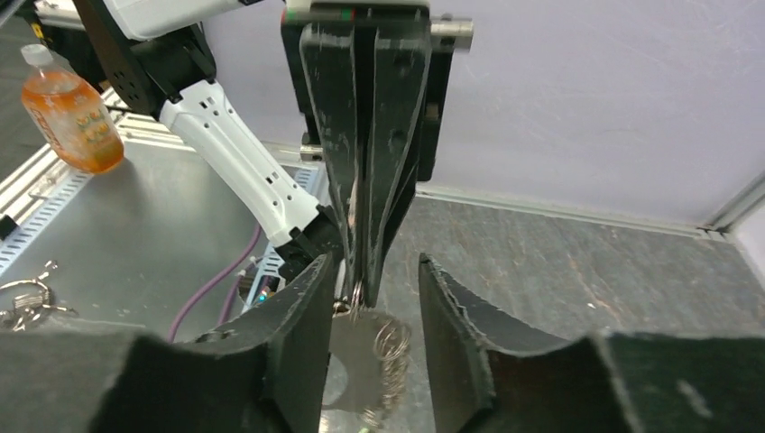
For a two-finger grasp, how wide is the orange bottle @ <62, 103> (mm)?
around 106 millimetres
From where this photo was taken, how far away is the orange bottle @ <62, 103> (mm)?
around 568 millimetres
